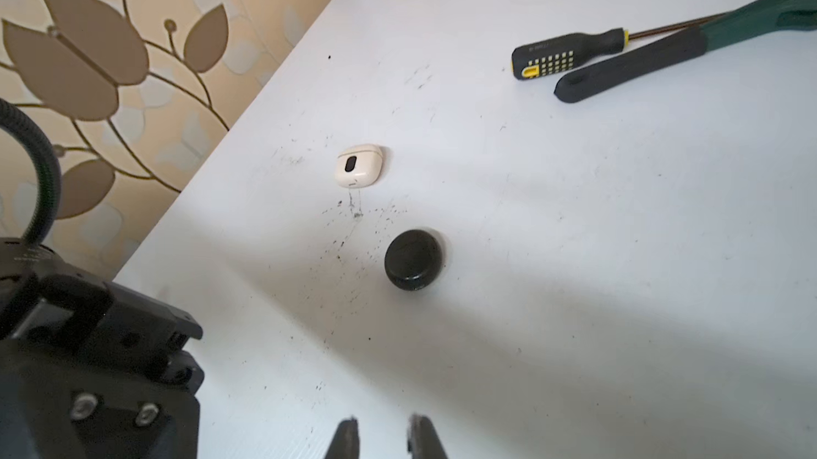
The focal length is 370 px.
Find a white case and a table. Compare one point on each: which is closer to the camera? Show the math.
White case: at (359, 167), depth: about 37.7 cm
Table: at (642, 250), depth: about 24.4 cm
Compare the depths: 24.4 < 37.7
Closer: table
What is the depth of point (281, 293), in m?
0.372
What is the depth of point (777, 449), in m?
0.176
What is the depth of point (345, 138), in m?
0.448
